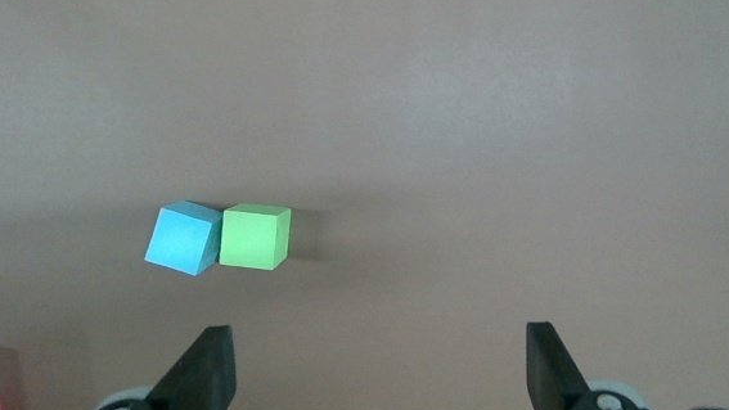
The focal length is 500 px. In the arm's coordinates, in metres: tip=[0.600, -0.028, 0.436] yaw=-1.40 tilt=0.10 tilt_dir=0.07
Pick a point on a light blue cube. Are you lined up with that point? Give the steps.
Light blue cube: pixel (184, 244)
Spot straight below the gripper: (398, 194)
Offset right in the picture ~ -0.233 m
Offset up in the picture ~ -0.045 m
Picture right, in the arm's axes = (cos(yaw), sin(yaw)) = (cos(-1.40), sin(-1.40)) = (0.170, -0.985)
Picture up, in the arm's axes = (-sin(yaw), cos(yaw)) = (0.985, 0.170)
Move = offset right * picture right + offset up * picture up = -0.233 * (0.170, -0.985) + (-0.045) * (0.985, 0.170) = (-0.084, 0.222) m
New position = tip + move = (0.600, -0.028) + (-0.084, 0.222) = (0.516, 0.194) m
Distance to move = sqrt((-0.084)**2 + 0.222**2) = 0.237 m
Lined up (within 0.02 m)? 0.237 >= 0.02, so no
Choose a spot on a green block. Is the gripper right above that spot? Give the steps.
Green block: pixel (255, 230)
Spot straight below the gripper: (398, 194)
Offset right in the picture ~ -0.155 m
Offset up in the picture ~ -0.031 m
Picture right, in the arm's axes = (cos(yaw), sin(yaw)) = (cos(-1.40), sin(-1.40)) = (0.170, -0.985)
Picture up, in the arm's axes = (-sin(yaw), cos(yaw)) = (0.985, 0.170)
Move = offset right * picture right + offset up * picture up = -0.155 * (0.170, -0.985) + (-0.031) * (0.985, 0.170) = (-0.057, 0.147) m
New position = tip + move = (0.600, -0.028) + (-0.057, 0.147) = (0.543, 0.119) m
Distance to move = sqrt((-0.057)**2 + 0.147**2) = 0.158 m
Lined up (within 0.02 m)? 0.158 >= 0.02, so no
